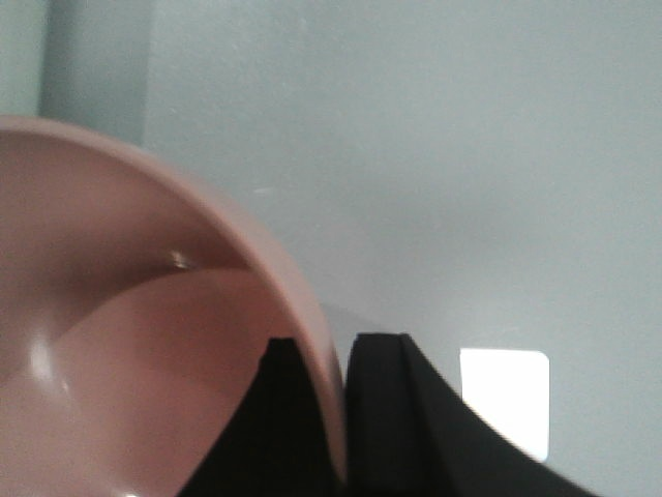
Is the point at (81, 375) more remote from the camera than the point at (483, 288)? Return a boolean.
false
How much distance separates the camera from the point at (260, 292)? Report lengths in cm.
15
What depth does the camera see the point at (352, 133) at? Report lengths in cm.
21
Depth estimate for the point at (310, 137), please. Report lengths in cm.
21
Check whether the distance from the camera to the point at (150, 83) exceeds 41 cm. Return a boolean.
false
